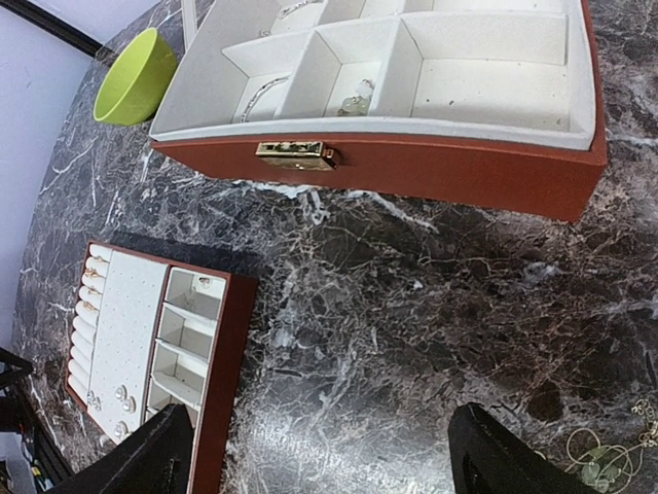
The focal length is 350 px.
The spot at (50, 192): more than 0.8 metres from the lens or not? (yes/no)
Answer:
no
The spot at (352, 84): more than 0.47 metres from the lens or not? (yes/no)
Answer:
no
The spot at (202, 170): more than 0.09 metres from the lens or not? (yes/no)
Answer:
yes
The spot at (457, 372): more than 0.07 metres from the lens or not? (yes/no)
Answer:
yes
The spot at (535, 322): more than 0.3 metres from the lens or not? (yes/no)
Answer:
no
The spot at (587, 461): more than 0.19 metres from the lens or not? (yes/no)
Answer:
no
